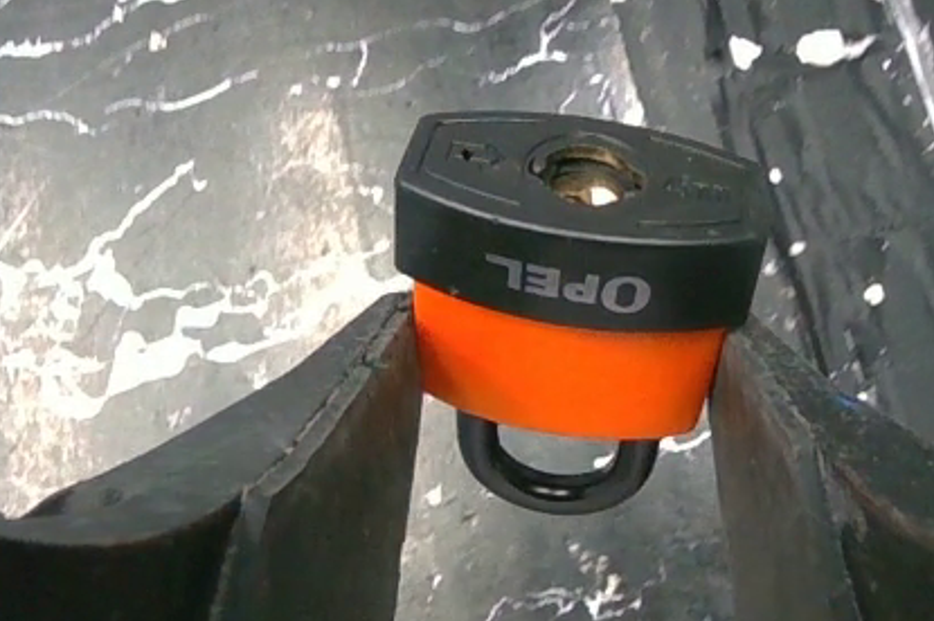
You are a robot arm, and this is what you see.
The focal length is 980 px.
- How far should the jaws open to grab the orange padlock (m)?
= 0.044
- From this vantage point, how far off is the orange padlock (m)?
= 0.123
